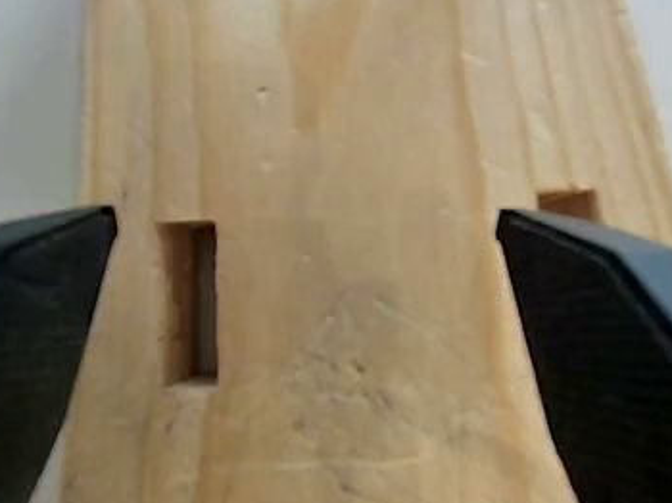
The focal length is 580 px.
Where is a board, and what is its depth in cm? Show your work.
Location: (360, 39)
Opposite edges: (84, 136), (667, 166)
Size in pixels = sqrt((667 - 84)**2 + (166 - 136)**2) = 584 px
Actual size ~ 13.0 cm
Depth = focal length * actual size / size in pixels = 580 * 13.0 / 584 = 12.9 cm
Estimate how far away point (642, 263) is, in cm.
6.7
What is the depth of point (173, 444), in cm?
11.2
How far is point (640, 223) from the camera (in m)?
0.12
